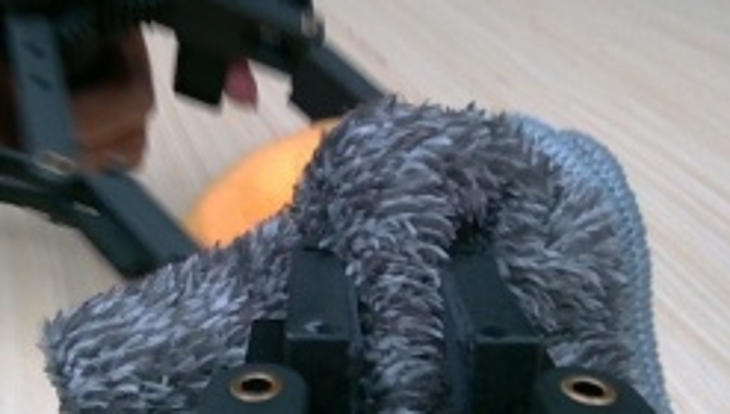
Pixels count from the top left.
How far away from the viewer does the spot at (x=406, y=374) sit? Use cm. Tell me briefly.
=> 8.0 cm or so.
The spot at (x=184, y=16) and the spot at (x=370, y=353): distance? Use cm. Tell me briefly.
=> I'd say 14.2 cm.
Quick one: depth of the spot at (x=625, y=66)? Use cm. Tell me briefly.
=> About 43.9 cm from the camera.
